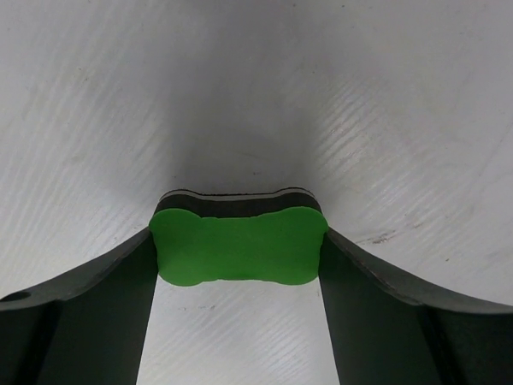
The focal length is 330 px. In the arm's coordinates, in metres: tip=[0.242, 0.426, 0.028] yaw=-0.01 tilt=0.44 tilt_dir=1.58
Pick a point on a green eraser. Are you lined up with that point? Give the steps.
Green eraser: pixel (265, 237)
Spot straight below the gripper: (237, 233)
Error right in the picture ≈ 0.012 m
Error up in the picture ≈ 0.005 m
Picture right, in the arm's axes = (cos(yaw), sin(yaw)) = (cos(-0.01), sin(-0.01)) = (1.000, -0.010)
Picture up, in the arm's axes = (-sin(yaw), cos(yaw)) = (0.010, 1.000)
Move = error right × picture right + error up × picture up = 0.012 × (1.000, -0.010) + 0.005 × (0.010, 1.000) = (0.012, 0.005) m
New position = tip + move = (0.242, 0.426) + (0.012, 0.005) = (0.254, 0.431) m
Length of the move = √(0.012² + 0.005²) = 0.013 m
Lined up (within 0.02 m)? 0.013 < 0.02, so yes
